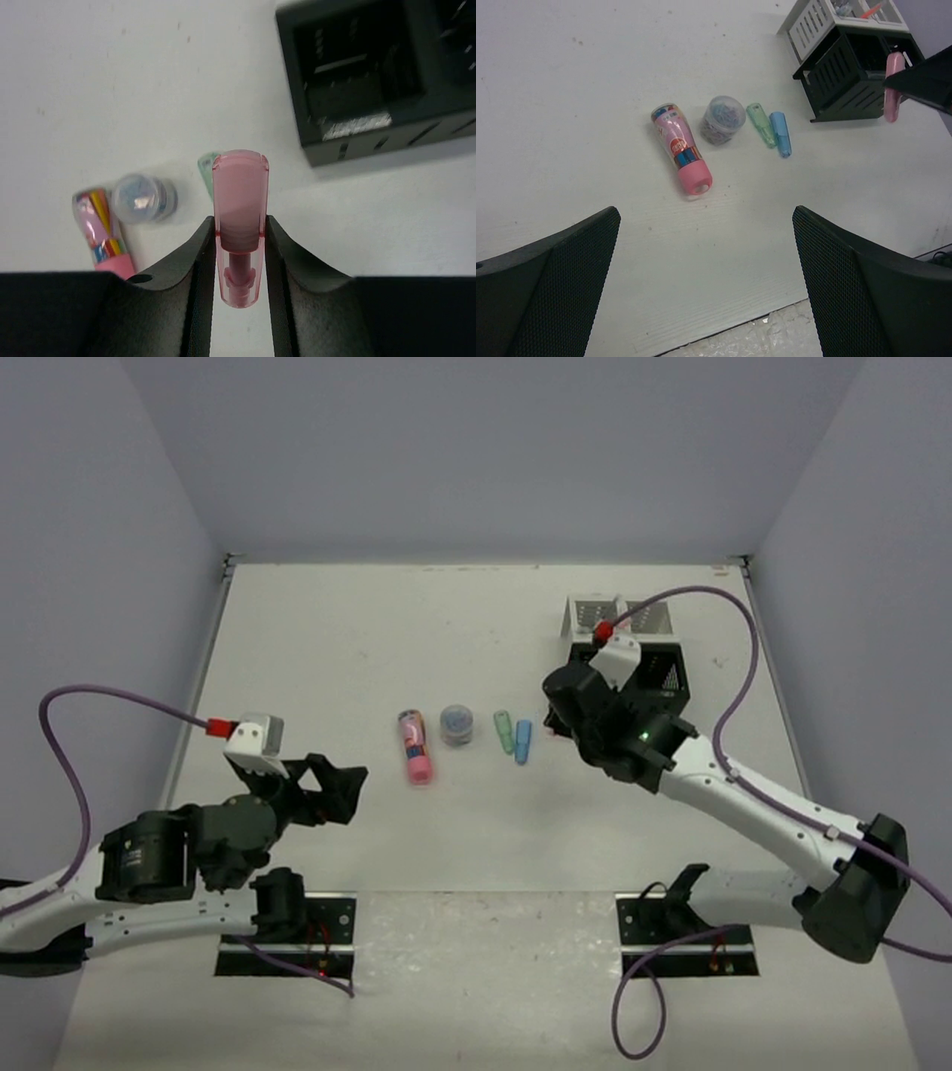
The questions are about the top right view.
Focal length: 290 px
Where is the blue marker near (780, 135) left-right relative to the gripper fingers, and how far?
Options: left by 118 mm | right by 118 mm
right by 118 mm
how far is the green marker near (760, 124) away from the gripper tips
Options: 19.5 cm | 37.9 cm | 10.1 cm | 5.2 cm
37.9 cm
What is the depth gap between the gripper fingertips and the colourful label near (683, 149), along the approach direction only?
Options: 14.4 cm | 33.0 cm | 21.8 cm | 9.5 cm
21.8 cm
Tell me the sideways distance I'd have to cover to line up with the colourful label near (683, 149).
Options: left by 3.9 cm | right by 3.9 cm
left by 3.9 cm
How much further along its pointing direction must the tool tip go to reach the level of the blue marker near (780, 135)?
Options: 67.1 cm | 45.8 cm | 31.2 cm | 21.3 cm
31.2 cm
